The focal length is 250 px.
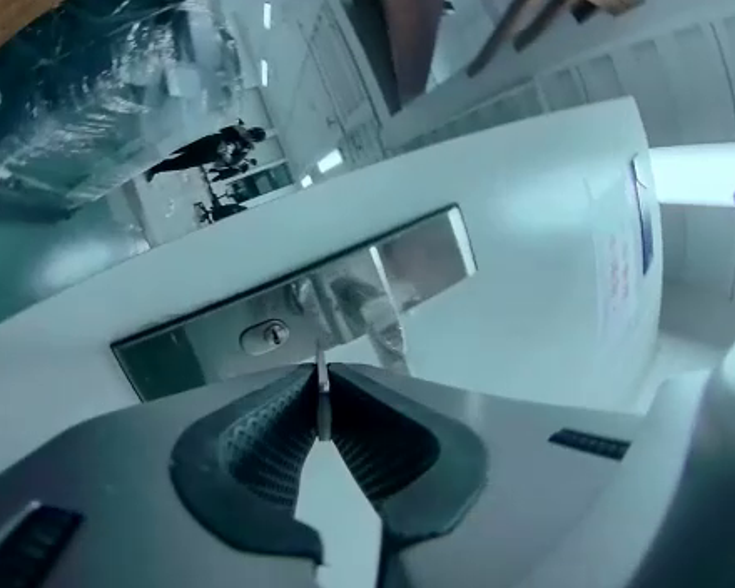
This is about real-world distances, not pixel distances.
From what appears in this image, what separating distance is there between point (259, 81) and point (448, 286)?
3.372 meters

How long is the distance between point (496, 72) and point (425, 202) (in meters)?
1.554

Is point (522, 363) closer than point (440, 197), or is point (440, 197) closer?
point (440, 197)

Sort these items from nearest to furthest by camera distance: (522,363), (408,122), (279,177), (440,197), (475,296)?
(440,197)
(475,296)
(522,363)
(408,122)
(279,177)

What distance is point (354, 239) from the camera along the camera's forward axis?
20.2cm

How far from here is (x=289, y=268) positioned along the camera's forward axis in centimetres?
18.6

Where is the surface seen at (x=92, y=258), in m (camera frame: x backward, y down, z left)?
(-1.141, -0.156, 1.911)

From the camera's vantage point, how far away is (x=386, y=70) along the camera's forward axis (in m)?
1.568

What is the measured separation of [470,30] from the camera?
1009mm

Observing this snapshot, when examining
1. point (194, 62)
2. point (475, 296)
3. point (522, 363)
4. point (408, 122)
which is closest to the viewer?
point (475, 296)

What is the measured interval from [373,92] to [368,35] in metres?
0.514

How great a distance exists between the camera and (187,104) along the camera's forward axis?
0.491 meters

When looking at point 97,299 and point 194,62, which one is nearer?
point 97,299

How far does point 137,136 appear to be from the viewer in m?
0.480

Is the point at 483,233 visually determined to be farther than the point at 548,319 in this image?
No

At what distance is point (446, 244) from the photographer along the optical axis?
0.232 meters

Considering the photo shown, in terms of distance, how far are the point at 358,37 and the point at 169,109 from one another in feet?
6.556

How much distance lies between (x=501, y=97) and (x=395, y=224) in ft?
5.201

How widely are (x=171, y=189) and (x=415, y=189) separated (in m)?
2.675

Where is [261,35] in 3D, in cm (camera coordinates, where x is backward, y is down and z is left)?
(-162.6, -267.9, 101.1)

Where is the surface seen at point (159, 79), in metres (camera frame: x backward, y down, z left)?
(-0.352, -0.529, 0.513)

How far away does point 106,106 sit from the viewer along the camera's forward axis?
12.20 inches

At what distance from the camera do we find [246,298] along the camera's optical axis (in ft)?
0.573
